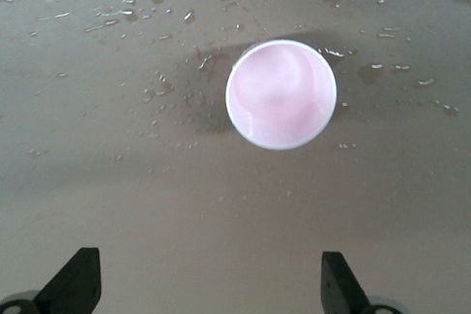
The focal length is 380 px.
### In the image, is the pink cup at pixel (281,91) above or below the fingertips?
In the image, the pink cup at pixel (281,91) is above the fingertips.

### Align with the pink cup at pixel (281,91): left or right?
Going by the photo, right.

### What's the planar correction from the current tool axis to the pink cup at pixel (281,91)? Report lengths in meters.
Go 0.049m to the right and 0.080m up.

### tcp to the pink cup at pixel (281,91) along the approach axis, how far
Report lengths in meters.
About 0.164m along the axis.

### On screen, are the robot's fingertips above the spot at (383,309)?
Yes.

